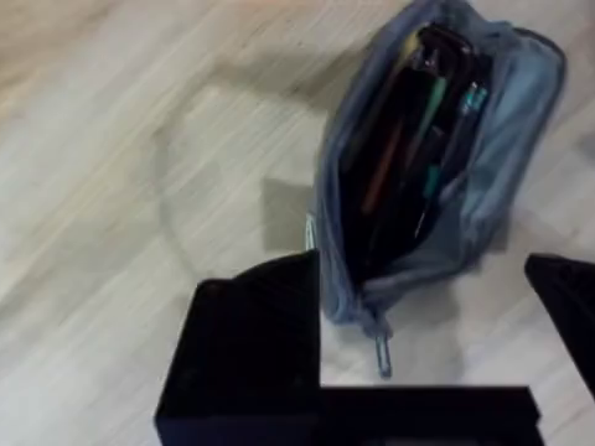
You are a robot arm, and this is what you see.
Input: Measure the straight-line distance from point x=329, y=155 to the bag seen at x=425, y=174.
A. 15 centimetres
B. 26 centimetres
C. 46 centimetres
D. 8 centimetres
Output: D
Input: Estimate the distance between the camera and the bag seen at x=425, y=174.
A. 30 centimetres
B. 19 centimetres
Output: A
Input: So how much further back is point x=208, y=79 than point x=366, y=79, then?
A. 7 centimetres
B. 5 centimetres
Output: A
